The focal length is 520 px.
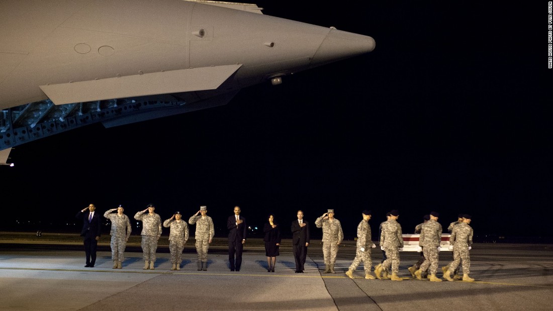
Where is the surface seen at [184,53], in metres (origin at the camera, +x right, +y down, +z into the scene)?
(-1.68, -1.86, 9.44)

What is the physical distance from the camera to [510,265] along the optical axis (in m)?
18.6

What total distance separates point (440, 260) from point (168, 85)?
15548mm

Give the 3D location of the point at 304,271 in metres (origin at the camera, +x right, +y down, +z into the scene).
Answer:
(0.86, 3.49, 15.66)

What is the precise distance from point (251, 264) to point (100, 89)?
380 inches

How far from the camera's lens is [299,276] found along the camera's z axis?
14.1 meters

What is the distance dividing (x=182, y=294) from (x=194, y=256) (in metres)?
9.33

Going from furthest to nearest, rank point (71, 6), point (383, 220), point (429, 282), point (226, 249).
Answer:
point (383, 220), point (226, 249), point (429, 282), point (71, 6)

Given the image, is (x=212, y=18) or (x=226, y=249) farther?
(x=226, y=249)

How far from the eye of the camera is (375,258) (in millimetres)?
20109

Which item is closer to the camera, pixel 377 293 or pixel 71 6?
pixel 71 6

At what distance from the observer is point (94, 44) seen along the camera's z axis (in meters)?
9.21

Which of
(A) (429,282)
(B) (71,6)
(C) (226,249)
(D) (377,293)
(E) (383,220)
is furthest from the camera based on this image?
(E) (383,220)

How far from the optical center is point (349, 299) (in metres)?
10.4

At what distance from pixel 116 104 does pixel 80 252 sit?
11.1 meters

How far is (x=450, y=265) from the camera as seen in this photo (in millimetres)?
13695

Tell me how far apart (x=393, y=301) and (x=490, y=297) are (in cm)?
225

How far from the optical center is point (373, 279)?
44.8 ft

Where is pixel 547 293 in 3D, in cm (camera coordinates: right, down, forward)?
(608, 309, 1163)

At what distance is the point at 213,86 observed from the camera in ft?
31.3

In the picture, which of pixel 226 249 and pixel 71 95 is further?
pixel 226 249

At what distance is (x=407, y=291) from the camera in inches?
457

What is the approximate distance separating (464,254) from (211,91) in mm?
7962
